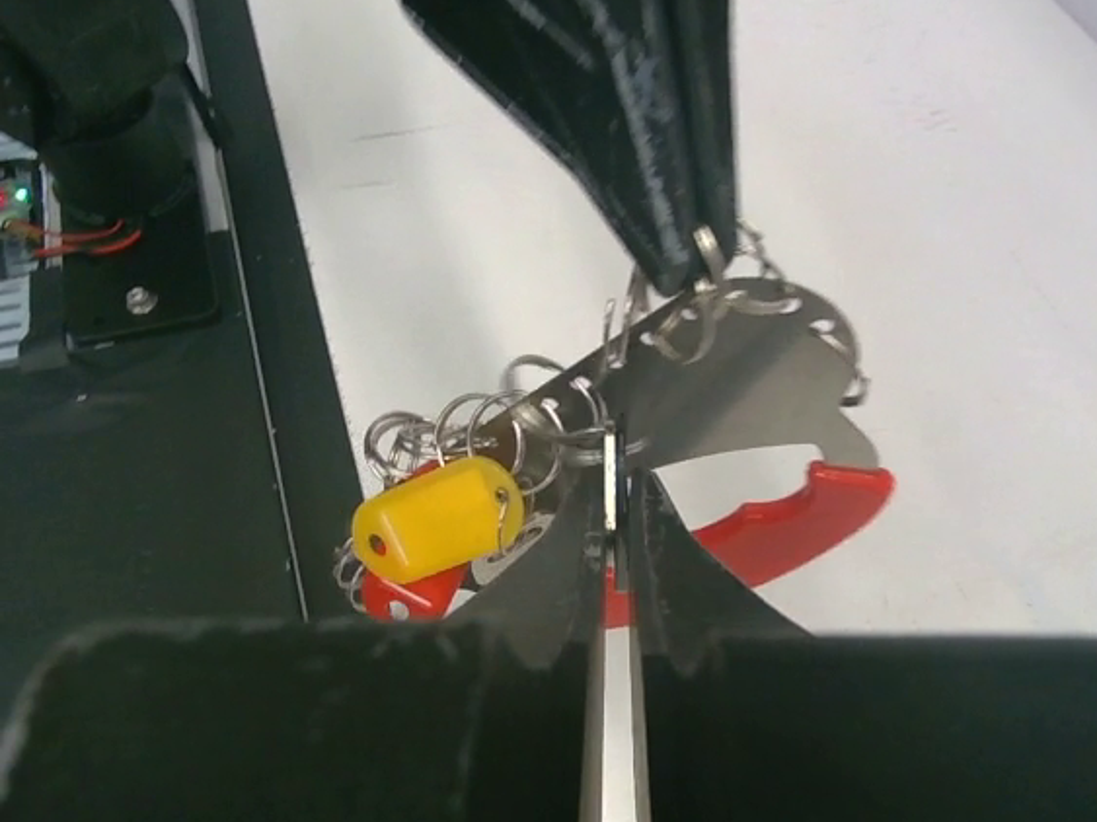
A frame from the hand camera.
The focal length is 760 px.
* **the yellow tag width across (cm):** 2.3
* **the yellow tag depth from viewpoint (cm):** 17.4
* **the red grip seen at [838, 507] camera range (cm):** 17.2
